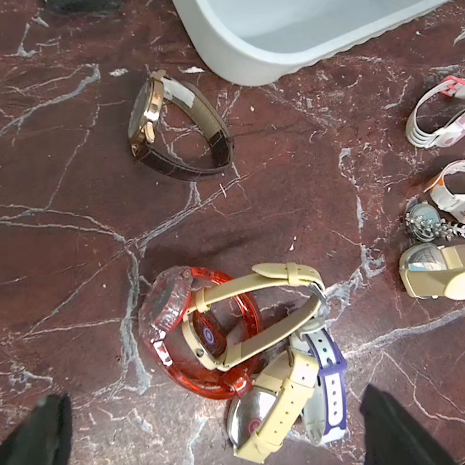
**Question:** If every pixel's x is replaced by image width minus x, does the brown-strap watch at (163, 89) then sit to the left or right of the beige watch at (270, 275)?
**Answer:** right

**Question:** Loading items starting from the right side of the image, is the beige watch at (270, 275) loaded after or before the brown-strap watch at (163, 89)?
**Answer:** before

